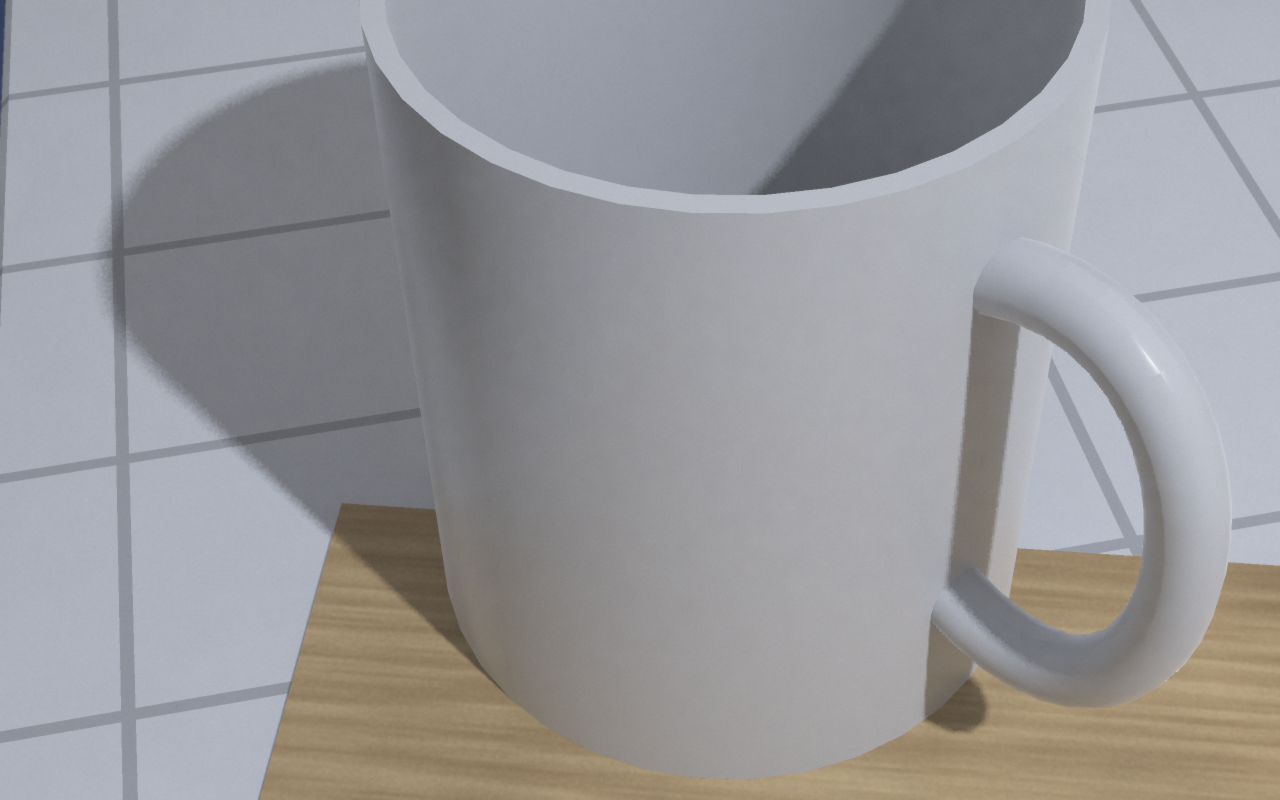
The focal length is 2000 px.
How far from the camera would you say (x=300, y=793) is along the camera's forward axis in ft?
0.963

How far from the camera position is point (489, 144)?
22.3 cm

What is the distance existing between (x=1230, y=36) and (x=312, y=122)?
190 mm

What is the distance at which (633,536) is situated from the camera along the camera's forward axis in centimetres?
25.6

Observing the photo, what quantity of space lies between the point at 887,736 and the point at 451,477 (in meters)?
0.076

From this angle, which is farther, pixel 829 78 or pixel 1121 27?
pixel 1121 27

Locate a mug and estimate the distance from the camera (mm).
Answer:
[770,370], 231 mm

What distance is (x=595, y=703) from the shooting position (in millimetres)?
287

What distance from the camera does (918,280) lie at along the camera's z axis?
0.745ft

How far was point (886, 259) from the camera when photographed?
0.222 meters

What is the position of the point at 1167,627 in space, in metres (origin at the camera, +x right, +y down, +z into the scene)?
(0.064, 0.027, 0.241)

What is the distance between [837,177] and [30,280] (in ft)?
0.509

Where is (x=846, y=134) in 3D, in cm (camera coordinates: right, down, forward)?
(3.2, -4.2, 31.3)

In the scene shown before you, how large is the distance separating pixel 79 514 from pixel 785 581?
134 mm

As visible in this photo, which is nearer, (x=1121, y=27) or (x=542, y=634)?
(x=542, y=634)

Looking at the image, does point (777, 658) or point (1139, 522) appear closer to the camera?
point (777, 658)

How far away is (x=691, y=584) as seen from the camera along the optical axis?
0.261 m

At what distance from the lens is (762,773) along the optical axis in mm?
292
